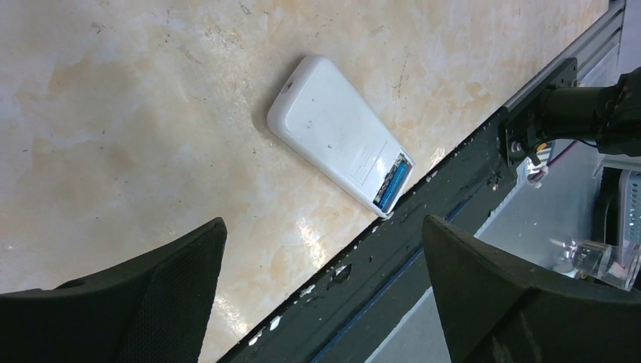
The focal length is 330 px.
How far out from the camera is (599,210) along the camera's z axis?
27.66 inches

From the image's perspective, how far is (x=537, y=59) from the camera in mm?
391

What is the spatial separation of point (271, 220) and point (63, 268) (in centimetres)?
10.7

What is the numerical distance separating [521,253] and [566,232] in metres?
0.212

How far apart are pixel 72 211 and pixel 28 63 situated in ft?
0.203

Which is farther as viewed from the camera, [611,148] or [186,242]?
[611,148]

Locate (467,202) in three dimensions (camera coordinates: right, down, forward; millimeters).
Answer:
(154, 23, 354)

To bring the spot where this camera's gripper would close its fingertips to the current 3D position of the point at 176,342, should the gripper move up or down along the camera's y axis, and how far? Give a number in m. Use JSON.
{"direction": "down", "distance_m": 0.029}

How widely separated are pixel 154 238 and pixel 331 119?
11.8 centimetres

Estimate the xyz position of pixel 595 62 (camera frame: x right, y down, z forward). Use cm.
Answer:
(42.9, -19.0, 51.4)

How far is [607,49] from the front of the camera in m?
0.538

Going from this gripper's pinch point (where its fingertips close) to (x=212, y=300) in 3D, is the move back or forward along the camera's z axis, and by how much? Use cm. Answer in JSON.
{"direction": "back", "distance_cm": 2.0}

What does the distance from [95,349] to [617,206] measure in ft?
3.040

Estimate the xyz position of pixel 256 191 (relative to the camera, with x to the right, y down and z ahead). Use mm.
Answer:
(-42, 6, 199)

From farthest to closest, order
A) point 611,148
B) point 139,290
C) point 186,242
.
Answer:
point 611,148, point 186,242, point 139,290

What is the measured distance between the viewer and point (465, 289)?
0.340ft

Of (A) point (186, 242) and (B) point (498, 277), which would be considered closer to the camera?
(B) point (498, 277)

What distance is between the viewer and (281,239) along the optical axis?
220 millimetres

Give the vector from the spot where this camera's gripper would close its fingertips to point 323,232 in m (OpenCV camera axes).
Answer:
(-0.002, 0.018, 0.092)

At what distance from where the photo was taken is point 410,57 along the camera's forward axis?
25.4cm

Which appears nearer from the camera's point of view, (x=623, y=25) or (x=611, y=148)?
(x=611, y=148)

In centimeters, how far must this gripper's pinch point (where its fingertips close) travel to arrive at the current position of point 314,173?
7.9

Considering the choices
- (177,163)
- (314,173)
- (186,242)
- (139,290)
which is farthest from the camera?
(314,173)

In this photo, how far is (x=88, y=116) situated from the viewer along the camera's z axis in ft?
0.459

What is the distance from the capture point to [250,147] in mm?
190

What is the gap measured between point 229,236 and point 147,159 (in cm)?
6.4

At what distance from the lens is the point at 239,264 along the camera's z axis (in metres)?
0.204
